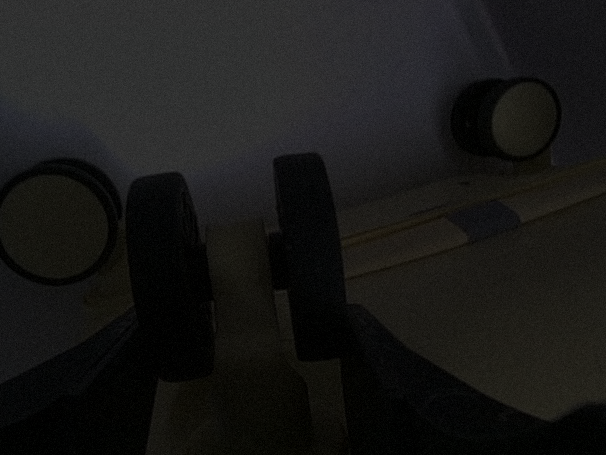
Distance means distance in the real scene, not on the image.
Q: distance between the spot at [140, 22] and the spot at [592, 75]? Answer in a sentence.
Measured in 3D, the distance from the spot at [140, 22] to the spot at [592, 75] is 11.9 inches.

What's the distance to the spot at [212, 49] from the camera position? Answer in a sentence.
The z-distance from the camera to the spot at [212, 49] is 11.8 inches.

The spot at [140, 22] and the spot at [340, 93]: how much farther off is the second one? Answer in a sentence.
The depth offset of the spot at [340, 93] relative to the spot at [140, 22] is 2.6 inches.

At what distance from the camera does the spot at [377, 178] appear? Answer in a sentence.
From the viewpoint of this photo, the spot at [377, 178] is 14.6 inches away.

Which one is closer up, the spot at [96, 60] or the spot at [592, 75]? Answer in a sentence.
The spot at [96, 60] and the spot at [592, 75] differ in depth, and the closer of them is the spot at [96, 60].

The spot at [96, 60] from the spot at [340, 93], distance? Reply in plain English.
Straight-line distance, the spot at [96, 60] to the spot at [340, 93]: 5.8 inches.

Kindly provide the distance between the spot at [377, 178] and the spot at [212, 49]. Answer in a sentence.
distance from the spot at [377, 178] to the spot at [212, 49] is roughly 5.4 inches

